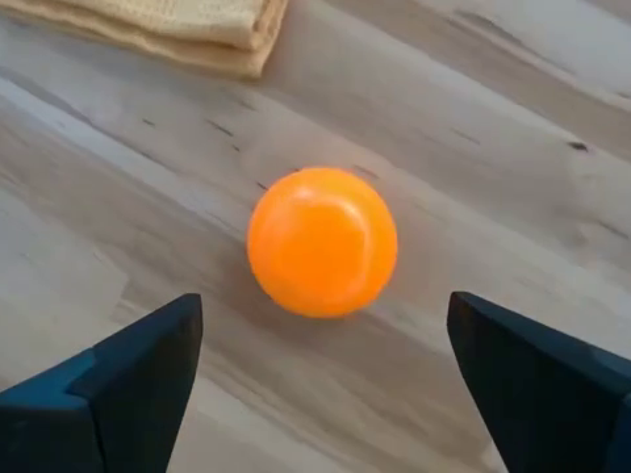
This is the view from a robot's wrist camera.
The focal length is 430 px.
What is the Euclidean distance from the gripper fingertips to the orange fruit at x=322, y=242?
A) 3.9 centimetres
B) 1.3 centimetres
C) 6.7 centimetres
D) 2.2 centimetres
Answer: A
